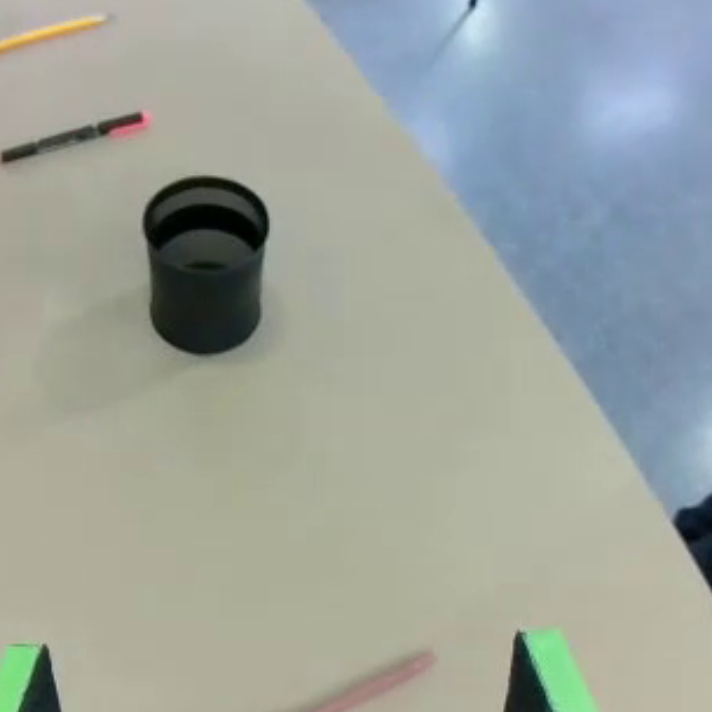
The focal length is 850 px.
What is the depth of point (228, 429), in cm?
58.1
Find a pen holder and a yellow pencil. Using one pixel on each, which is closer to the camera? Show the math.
Pen holder: at (204, 221), depth: about 56.8 cm
Yellow pencil: at (94, 19), depth: about 77.1 cm
Comparison: 56.8 < 77.1
Closer to the camera: pen holder
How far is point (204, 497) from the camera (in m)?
0.557
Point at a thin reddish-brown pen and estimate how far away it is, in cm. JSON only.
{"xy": [413, 666], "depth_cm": 50.9}
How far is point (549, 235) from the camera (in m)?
1.915
